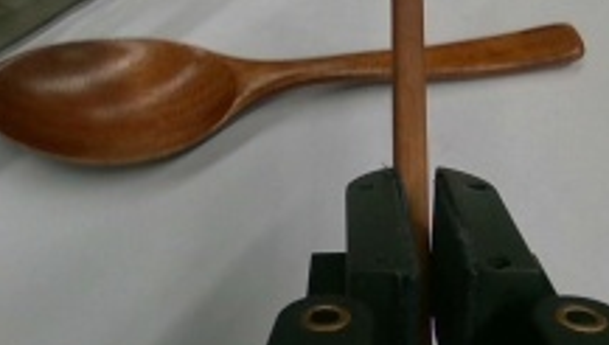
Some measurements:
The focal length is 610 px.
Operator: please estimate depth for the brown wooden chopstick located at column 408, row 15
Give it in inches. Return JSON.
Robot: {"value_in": 4.8}
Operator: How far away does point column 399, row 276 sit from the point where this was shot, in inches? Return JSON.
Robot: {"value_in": 3.0}
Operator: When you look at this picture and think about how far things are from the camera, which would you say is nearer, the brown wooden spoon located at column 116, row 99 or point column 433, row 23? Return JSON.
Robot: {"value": "brown wooden spoon located at column 116, row 99"}
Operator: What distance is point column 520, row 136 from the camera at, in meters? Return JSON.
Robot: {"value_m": 0.187}
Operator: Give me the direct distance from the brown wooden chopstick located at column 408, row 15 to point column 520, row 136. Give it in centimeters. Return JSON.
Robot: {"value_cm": 8.4}
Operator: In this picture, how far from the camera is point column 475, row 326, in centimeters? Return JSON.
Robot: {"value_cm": 7.6}
